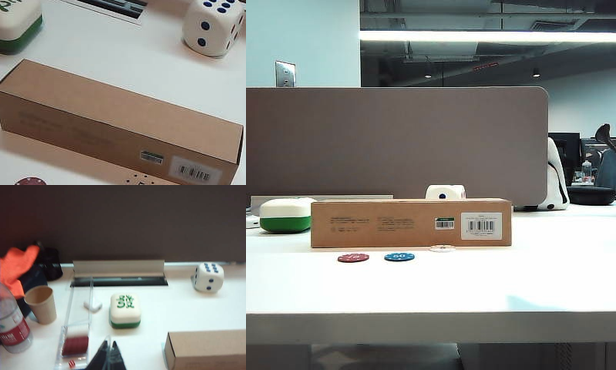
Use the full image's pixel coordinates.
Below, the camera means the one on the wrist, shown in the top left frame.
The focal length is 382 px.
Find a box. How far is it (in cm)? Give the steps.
Position in the image: (117, 124)
Opposite edges: (106, 160), (127, 90)
Apparent size = sqrt((127 - 106)^2 + (160 - 90)^2) = 73 px
Real size: about 8.9 cm
Distance = focal length * real size / apparent size = 382 * 8.9 / 73 = 46.6 cm
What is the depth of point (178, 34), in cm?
69.5
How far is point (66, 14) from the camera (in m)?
0.678
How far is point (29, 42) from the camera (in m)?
0.606
